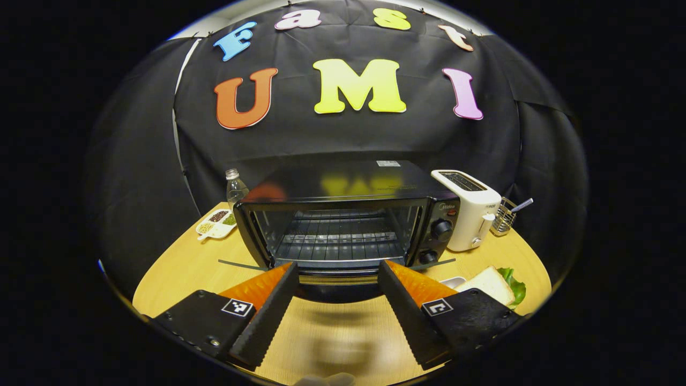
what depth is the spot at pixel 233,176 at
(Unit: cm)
Maybe 30.4 cm.
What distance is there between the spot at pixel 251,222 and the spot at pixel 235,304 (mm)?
Roughly 169 mm in a straight line.
